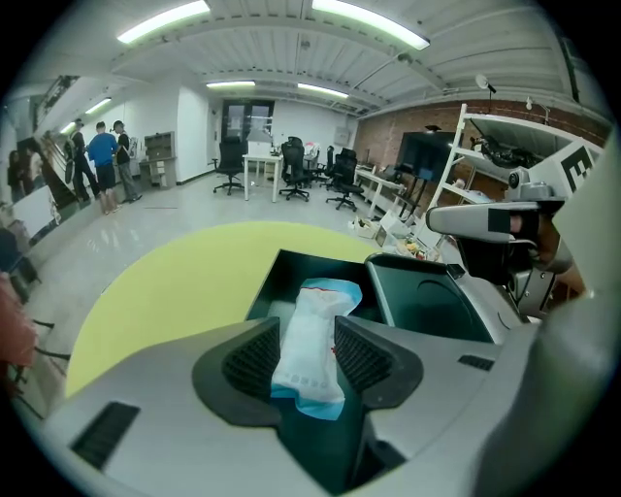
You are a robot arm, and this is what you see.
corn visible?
no
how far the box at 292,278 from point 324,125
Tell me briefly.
That's roughly 6.34m.
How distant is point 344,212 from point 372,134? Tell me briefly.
Approximately 3.29m.
